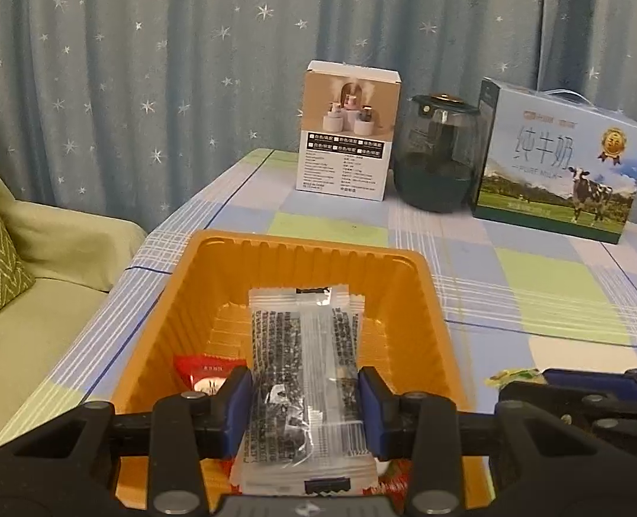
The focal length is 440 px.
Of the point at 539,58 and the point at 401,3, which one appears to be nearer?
the point at 539,58

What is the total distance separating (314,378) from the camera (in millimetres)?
147

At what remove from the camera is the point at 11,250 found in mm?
850

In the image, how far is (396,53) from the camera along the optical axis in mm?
768

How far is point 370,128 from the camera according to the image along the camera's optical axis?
0.598 metres

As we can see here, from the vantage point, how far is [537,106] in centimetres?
54.2

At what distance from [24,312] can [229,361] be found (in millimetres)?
783

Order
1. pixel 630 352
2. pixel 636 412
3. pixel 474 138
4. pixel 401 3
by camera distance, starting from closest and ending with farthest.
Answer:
pixel 636 412, pixel 630 352, pixel 474 138, pixel 401 3

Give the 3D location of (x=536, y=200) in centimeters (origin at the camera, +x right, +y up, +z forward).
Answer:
(32.7, 8.9, 60.5)

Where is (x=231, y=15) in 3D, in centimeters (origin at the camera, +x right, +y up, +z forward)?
(-16.2, 46.6, 74.2)

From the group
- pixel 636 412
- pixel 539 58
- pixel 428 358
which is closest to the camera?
pixel 636 412

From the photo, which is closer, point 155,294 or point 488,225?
point 155,294

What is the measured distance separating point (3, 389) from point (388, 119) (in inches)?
31.58

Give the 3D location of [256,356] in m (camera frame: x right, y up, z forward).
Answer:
(-0.022, -0.035, 0.154)

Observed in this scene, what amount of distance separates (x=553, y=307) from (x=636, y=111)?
0.547 metres

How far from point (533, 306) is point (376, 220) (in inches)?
9.34

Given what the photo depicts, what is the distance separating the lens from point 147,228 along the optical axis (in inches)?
40.07

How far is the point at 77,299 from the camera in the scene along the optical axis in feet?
2.901

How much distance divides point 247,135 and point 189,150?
0.140 m

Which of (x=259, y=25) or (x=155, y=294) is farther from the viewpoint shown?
(x=259, y=25)

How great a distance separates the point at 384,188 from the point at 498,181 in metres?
0.181

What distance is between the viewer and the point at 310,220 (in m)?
0.572

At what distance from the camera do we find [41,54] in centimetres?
80.8
